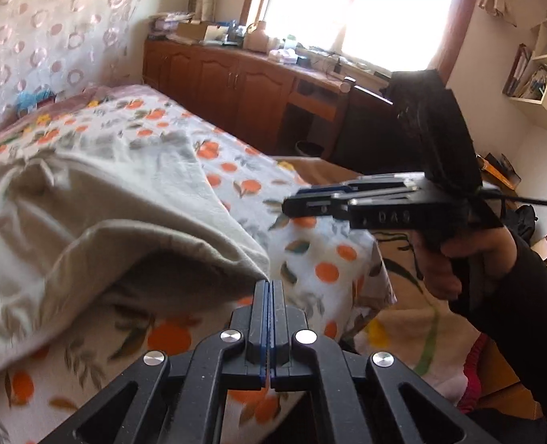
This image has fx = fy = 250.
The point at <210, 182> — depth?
About 23.5 centimetres.
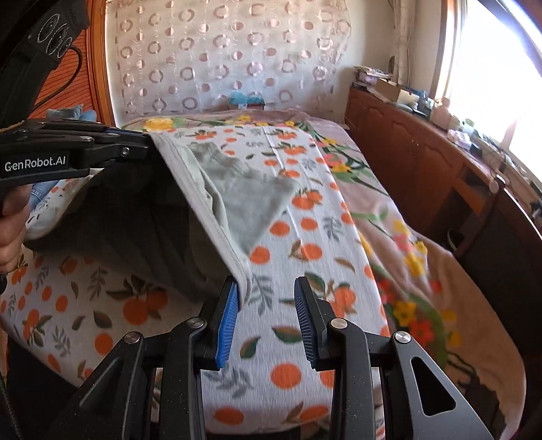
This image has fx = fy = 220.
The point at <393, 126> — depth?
About 124.2 centimetres.
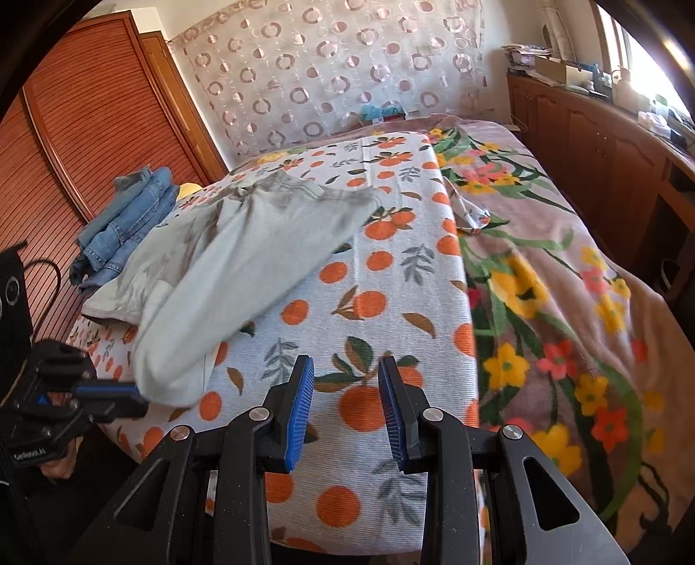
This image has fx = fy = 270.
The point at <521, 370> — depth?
About 32.2 centimetres.
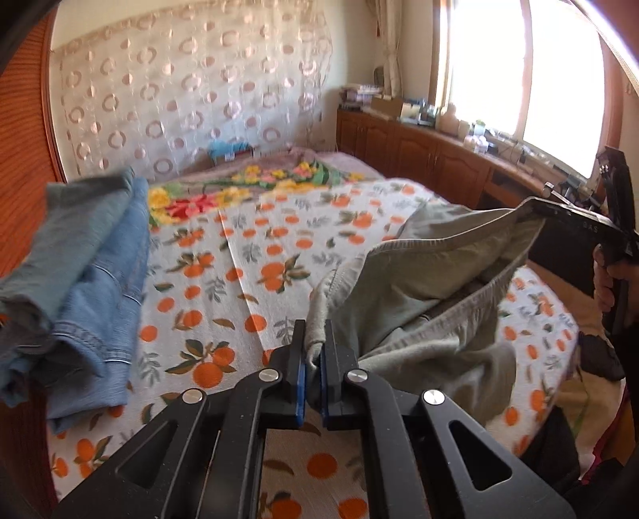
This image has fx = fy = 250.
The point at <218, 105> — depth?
About 144.7 centimetres.
